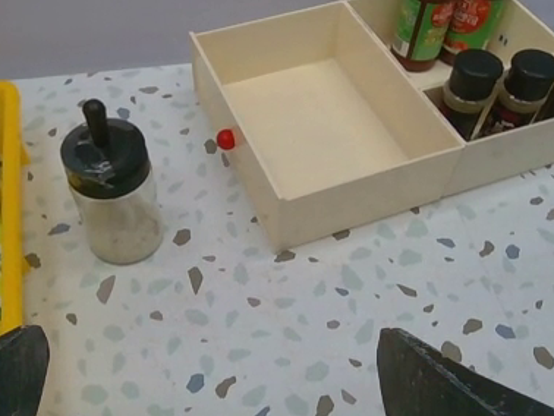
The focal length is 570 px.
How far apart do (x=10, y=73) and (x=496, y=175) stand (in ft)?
1.76

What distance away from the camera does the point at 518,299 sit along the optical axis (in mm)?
477

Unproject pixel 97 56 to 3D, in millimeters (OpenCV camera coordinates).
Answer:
(-207, -174, 659)

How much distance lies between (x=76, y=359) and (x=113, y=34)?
38.1 centimetres

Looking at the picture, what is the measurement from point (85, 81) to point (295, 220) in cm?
31.3

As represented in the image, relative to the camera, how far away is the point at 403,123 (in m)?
0.56

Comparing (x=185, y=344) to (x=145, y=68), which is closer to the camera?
(x=185, y=344)

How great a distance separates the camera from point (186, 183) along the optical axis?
0.54 meters

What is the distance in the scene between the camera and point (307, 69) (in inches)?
25.45

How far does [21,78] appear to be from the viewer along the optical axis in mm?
662

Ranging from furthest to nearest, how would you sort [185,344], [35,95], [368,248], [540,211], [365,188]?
1. [35,95]
2. [540,211]
3. [368,248]
4. [365,188]
5. [185,344]

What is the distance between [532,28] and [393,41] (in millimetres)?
138

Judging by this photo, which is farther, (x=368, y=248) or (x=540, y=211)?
(x=540, y=211)

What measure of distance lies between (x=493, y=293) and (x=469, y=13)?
0.30 m

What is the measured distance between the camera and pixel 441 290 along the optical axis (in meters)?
0.48

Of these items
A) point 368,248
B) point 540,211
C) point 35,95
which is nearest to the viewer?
point 368,248

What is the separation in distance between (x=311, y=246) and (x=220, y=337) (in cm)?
11.6

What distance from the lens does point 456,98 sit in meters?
0.51

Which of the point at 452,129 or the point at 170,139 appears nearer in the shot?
the point at 452,129

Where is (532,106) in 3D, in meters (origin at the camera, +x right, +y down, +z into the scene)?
(0.220, -0.087, 0.513)

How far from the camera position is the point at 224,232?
0.51 m

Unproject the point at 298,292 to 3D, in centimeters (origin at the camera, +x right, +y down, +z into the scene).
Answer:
(1.7, 7.0, 47.0)

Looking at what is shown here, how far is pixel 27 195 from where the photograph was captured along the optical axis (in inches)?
20.48
